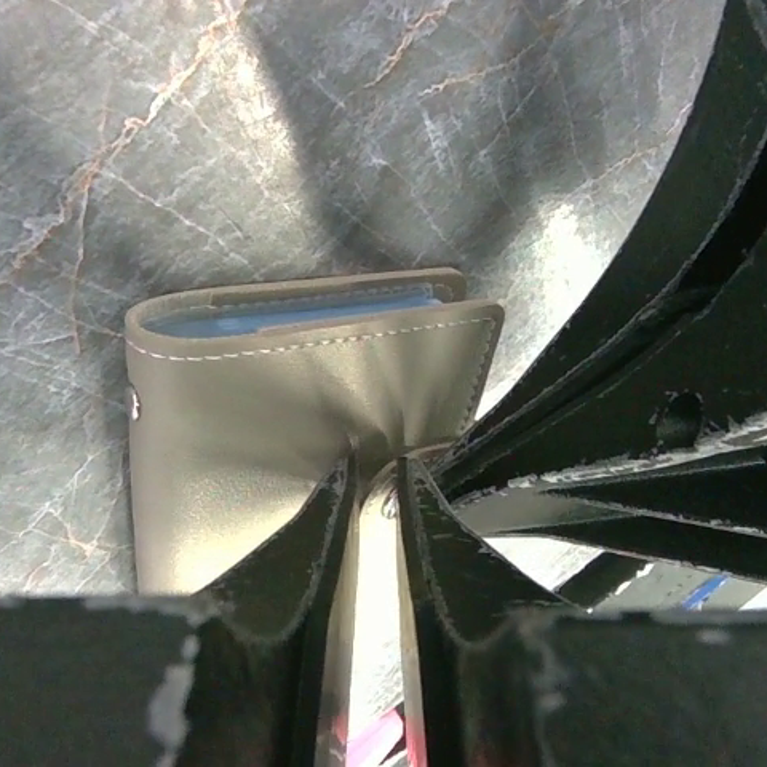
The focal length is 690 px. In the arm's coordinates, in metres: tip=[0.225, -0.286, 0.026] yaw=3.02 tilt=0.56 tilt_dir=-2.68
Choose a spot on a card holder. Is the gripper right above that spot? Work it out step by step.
Card holder: pixel (288, 371)
Going straight down, the gripper lands at: (339, 423)
Offset right in the image ≈ -0.018 m
Offset up in the image ≈ 0.031 m
Image right, in the arm's axes = (cos(yaw), sin(yaw)) = (cos(3.02), sin(3.02)) = (-0.993, 0.121)
Image up, in the arm's axes = (-sin(yaw), cos(yaw)) = (-0.121, -0.993)
Move = offset right × image right + offset up × image up = -0.018 × (-0.993, 0.121) + 0.031 × (-0.121, -0.993) = (0.014, -0.033) m
Target = tip + move = (0.225, -0.286) + (0.014, -0.033) = (0.239, -0.319) m
Distance to move = √(0.014² + (-0.033)²) = 0.036 m
Lined up (within 0.02 m)? 0.036 ≥ 0.02, so no
